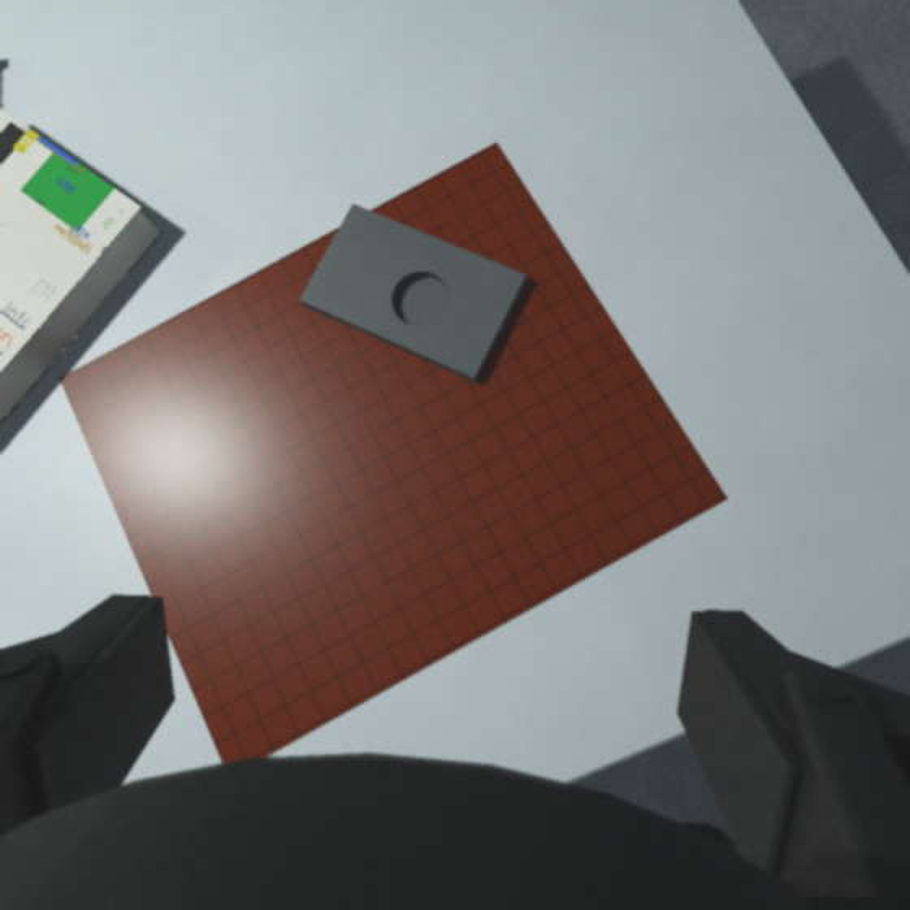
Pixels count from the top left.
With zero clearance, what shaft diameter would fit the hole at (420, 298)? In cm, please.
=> about 3.1 centimeters
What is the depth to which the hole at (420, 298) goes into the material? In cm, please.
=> about 0.7 centimeters
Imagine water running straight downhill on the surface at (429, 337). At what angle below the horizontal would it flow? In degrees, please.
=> about 0 deg
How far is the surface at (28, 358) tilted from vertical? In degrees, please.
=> about 1 deg
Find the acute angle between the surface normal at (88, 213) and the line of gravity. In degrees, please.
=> about 0 deg
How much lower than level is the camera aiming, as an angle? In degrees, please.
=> about 78 deg
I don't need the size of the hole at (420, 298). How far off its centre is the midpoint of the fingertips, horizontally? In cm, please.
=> about 16.1 centimeters
